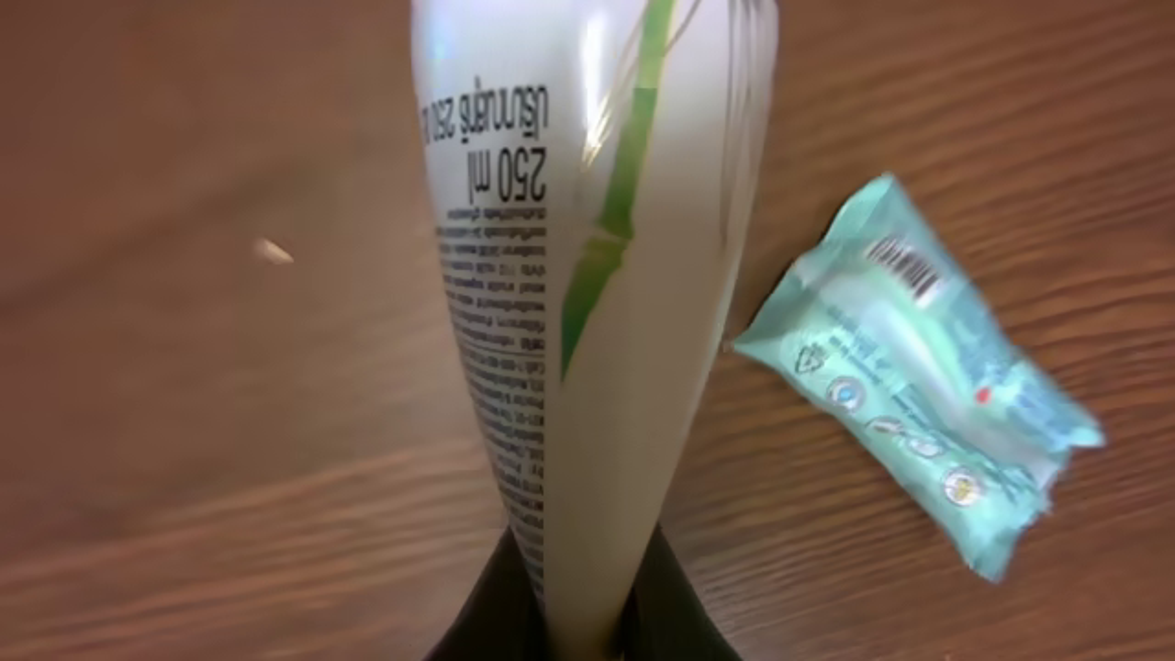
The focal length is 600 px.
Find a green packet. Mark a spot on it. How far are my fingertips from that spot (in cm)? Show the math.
Where the fingertips would meet: at (580, 546), depth ~ 9.5 cm
Green packet: at (874, 331), depth ~ 19.7 cm
Forward = object depth - fingertip depth = 19.7 - 9.5 = 10.2 cm
Right of the fingertips ~ 9.7 cm
Down from the fingertips ~ -3.4 cm
Total distance = sqrt(forward**2 + right**2 + down**2) = sqrt(10.2**2 + 9.7**2 + (-3.4)**2) = 14.5 cm
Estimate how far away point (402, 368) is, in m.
0.232
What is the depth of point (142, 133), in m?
0.220
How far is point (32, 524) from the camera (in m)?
0.235
